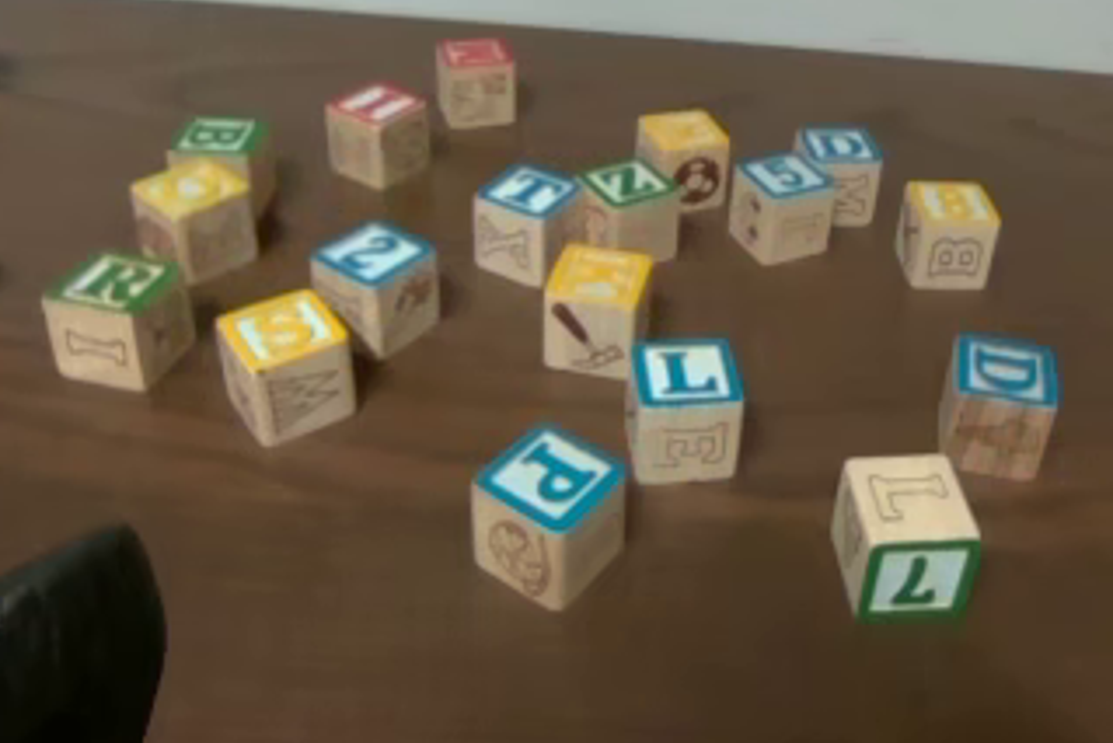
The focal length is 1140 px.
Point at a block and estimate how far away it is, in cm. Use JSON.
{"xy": [556, 483], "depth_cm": 28.6}
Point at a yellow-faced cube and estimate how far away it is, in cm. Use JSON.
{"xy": [284, 340], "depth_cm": 33.0}
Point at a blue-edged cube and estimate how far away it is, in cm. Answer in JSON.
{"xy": [685, 392], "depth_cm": 32.1}
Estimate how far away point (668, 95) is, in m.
0.56
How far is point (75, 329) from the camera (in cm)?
34.0
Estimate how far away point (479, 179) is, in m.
0.48
